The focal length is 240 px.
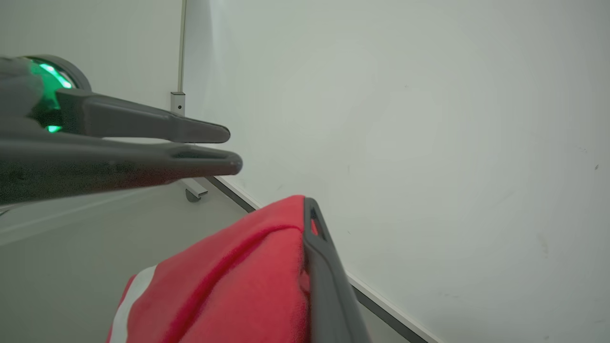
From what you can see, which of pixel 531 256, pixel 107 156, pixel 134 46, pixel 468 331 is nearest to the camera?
pixel 107 156

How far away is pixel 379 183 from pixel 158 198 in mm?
799

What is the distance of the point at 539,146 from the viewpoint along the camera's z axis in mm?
397

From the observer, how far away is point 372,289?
0.698 meters

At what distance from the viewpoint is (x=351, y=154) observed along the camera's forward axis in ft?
2.039

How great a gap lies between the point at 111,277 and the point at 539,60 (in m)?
1.030

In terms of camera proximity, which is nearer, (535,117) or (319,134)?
(535,117)

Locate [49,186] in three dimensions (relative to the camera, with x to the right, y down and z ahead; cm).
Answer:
(-8.0, -0.1, 7.0)

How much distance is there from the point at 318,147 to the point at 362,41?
28.1 cm

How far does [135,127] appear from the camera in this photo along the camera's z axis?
4.95 inches

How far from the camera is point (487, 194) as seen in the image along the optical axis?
0.465 metres

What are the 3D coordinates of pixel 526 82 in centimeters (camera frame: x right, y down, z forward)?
(39.3, -19.1, 38.5)

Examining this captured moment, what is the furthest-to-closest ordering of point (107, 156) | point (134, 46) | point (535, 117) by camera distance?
point (134, 46) > point (535, 117) > point (107, 156)

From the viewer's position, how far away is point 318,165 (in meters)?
0.692

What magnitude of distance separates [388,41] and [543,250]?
0.535m

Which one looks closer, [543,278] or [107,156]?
[107,156]

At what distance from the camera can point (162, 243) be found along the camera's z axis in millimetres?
721

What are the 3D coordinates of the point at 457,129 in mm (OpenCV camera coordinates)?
(317, -126, 467)

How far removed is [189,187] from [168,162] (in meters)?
0.859

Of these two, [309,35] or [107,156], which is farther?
[309,35]

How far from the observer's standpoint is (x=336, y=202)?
69.0 cm

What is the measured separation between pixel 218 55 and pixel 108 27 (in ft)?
1.063

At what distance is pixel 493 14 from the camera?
0.386 m
